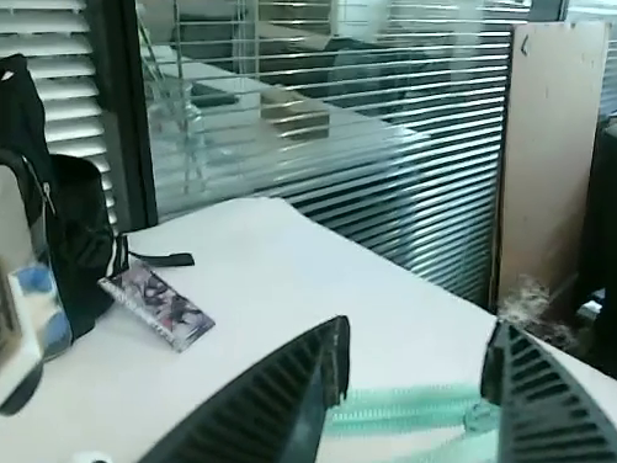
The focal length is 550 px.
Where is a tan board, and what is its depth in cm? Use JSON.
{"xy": [549, 161], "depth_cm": 126.0}
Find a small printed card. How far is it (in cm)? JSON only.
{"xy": [155, 301], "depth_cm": 50.7}
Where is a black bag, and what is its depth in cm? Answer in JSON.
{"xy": [38, 233], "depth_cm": 42.6}
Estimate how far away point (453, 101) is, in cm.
108.8
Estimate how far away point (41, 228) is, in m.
0.427
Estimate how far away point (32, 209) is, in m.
0.418
